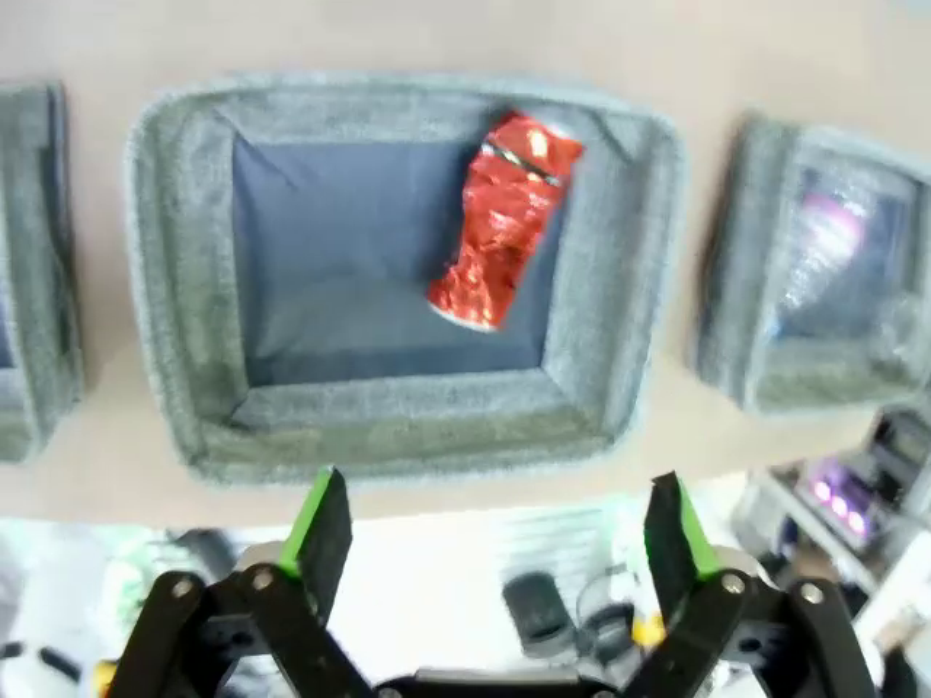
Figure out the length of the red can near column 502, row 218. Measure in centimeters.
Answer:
11.7cm
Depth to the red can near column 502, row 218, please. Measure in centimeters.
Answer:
28.2cm
